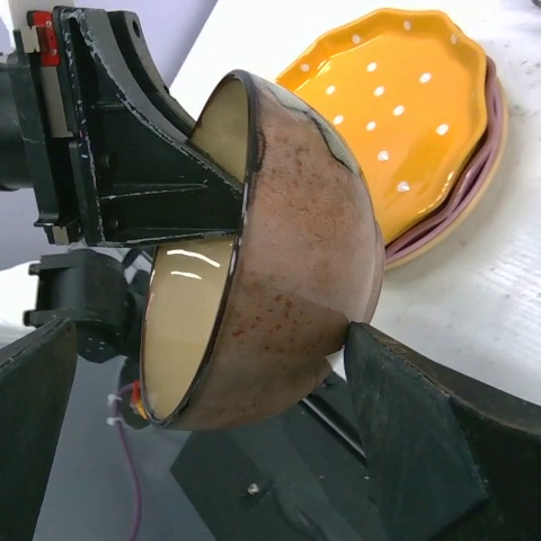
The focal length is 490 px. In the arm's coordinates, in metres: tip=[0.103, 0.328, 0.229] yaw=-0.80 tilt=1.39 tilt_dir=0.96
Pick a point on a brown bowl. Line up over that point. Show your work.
Brown bowl: pixel (260, 293)
Where the gripper would land: (473, 413)
Offset right in the image ≈ 0.030 m (as if seen from straight overhead; perspective puts the point's pixel left of the landing spot)
Offset up in the image ≈ 0.000 m
Image right, in the arm's axes = (cos(yaw), sin(yaw)) = (cos(-0.80), sin(-0.80)) = (0.697, -0.717)
Image up, in the arm's axes = (-sin(yaw), cos(yaw)) = (0.717, 0.697)
Move = offset right × image right + offset up × image up = 0.030 × (0.697, -0.717) + 0.000 × (0.717, 0.697) = (0.021, -0.022) m
New position = tip + move = (0.103, 0.328) + (0.021, -0.022) = (0.124, 0.306) m
Length of the move = √(0.021² + (-0.022)²) = 0.030 m
Lined up already (within 0.02 m)? 0.030 ≥ 0.02, so no
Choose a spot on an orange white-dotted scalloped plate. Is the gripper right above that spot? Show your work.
Orange white-dotted scalloped plate: pixel (387, 73)
Where the gripper would land: (473, 413)
Offset right in the image ≈ 0.006 m (as if seen from straight overhead; perspective puts the point's pixel left of the landing spot)
Offset up in the image ≈ 0.238 m
Image right, in the arm's axes = (cos(yaw), sin(yaw)) = (cos(-0.80), sin(-0.80)) = (0.697, -0.717)
Image up, in the arm's axes = (-sin(yaw), cos(yaw)) = (0.717, 0.697)
Move = offset right × image right + offset up × image up = 0.006 × (0.697, -0.717) + 0.238 × (0.717, 0.697) = (0.175, 0.162) m
New position = tip + move = (0.103, 0.328) + (0.175, 0.162) = (0.278, 0.490) m
Length of the move = √(0.175² + 0.162²) = 0.238 m
Lined up (within 0.02 m)? 0.238 ≥ 0.02, so no
